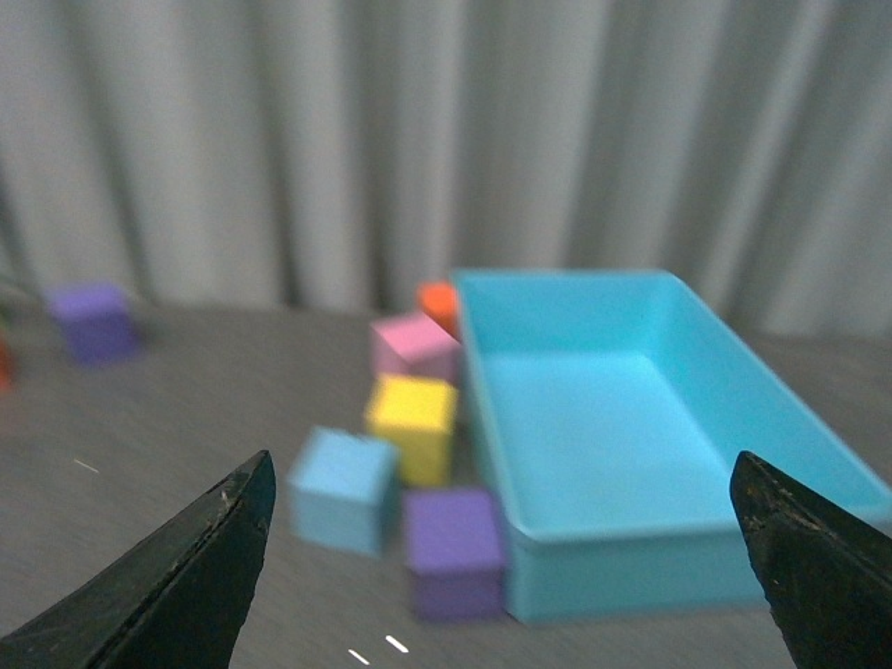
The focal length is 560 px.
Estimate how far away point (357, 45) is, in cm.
55.4
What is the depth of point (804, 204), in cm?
64.1
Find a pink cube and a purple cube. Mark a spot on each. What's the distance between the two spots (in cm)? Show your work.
Pink cube: pixel (410, 347), depth ≈ 48.3 cm
Purple cube: pixel (456, 556), depth ≈ 33.1 cm
Offset in the image plane ≈ 12.9 cm
Depth offset = 48.3 − 33.1 = 15.2 cm
Straight-line distance = √(offset in the image plane² + depth offset²) = √(12.9² + 15.2²) = 19.9 cm
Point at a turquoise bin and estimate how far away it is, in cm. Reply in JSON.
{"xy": [618, 400], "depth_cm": 54.1}
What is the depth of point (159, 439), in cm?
45.3
